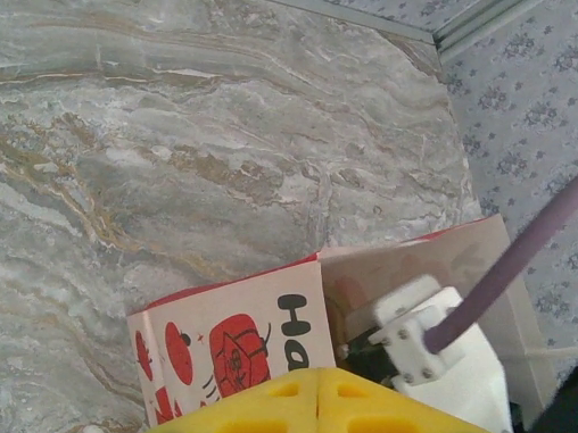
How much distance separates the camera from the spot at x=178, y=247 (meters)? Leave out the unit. 0.393
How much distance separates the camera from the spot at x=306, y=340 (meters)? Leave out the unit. 0.167
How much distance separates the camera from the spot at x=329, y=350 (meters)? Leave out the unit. 0.159
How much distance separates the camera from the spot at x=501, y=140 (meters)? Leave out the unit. 0.726
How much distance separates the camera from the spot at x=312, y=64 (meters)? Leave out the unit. 0.549
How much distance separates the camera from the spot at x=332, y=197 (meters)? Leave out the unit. 0.511
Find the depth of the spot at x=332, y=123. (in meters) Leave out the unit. 0.542
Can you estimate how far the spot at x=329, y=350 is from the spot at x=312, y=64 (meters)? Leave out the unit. 0.455
